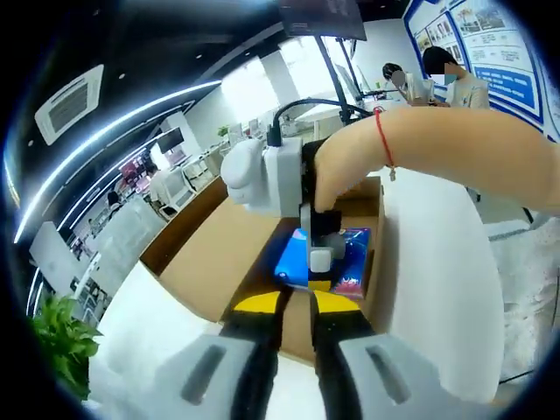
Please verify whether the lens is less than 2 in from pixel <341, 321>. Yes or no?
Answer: No
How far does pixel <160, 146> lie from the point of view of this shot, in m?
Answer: 2.474 m
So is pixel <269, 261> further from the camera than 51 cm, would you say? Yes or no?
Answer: No
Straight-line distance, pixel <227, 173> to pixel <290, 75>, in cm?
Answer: 467.2 cm
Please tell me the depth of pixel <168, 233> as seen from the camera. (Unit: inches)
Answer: 9.8 in
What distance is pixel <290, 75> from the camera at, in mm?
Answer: 3517 mm
